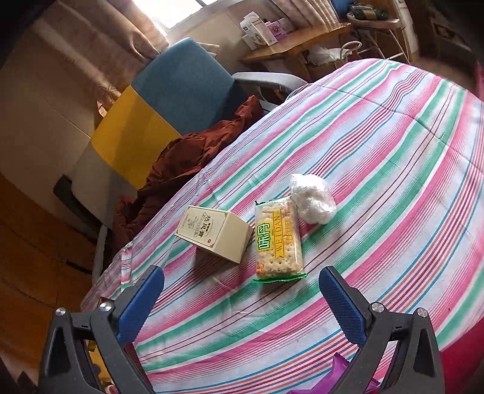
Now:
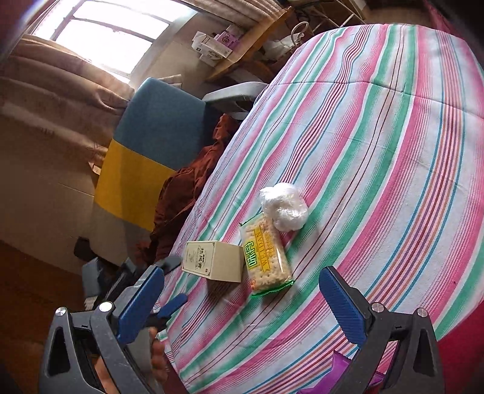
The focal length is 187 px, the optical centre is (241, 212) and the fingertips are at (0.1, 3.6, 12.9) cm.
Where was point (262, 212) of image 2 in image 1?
[283, 198]
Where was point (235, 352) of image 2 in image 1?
[213, 338]
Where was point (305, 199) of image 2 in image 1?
[333, 198]
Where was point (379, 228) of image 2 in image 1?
[398, 245]
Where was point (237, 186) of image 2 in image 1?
[258, 165]
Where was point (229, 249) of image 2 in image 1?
[239, 225]
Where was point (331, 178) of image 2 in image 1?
[362, 187]
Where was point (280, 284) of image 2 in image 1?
[290, 275]
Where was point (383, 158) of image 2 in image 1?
[412, 186]
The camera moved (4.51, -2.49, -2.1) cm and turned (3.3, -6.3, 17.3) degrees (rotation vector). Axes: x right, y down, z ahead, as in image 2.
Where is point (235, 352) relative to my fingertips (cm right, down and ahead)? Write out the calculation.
In image 1: (213, 338)
Lens distortion: too large to triangulate
Depth ~ 20.8 cm
Right of the camera ~ -0.8 cm
Down from the camera ~ 19.6 cm
From the fingertips = (right, down, depth) - fingertips = (-0.8, 19.6, 20.8) - (0.1, 3.6, 12.9) = (-0.9, 16.0, 7.9) cm
Between the fingers? no
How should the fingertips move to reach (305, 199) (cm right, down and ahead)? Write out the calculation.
In image 1: (333, 198)
Lens distortion: too large to triangulate
Depth ~ 21.0 cm
Right of the camera ~ 7.5 cm
Down from the camera ~ -1.5 cm
From the fingertips = (right, down, depth) - fingertips = (7.5, -1.5, 21.0) - (0.1, 3.6, 12.9) = (7.4, -5.1, 8.1) cm
Between the fingers? no
